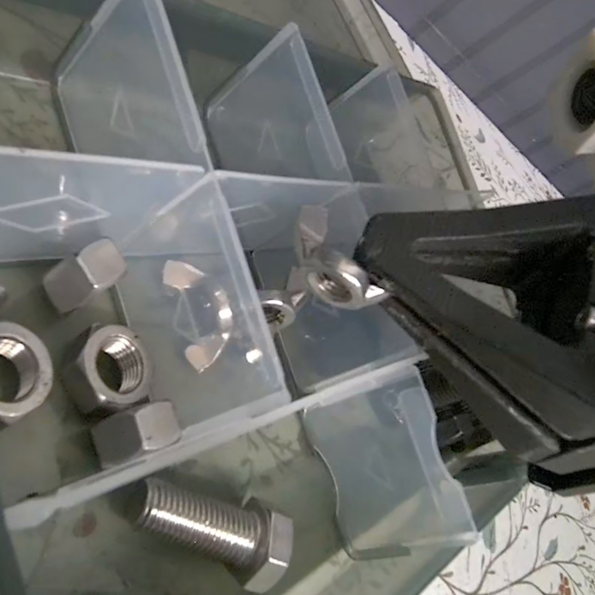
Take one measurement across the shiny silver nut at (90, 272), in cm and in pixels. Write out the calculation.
True size ≈ 2.3 cm
Opposite edges: (48, 298), (121, 254)
Size in pixels = √((121 − 48)² + (298 − 254)²) = 85 px
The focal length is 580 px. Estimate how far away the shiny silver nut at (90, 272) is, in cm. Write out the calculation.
Distance from the camera = focal length × true size ÷ size in pixels = 580 × 2.3 ÷ 85 = 15.7 cm
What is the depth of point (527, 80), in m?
0.559
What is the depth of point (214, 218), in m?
0.154
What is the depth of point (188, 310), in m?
0.167
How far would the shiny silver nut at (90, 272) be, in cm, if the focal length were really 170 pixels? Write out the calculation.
Distance from the camera = focal length × true size ÷ size in pixels = 170 × 2.3 ÷ 85 = 4.6 cm
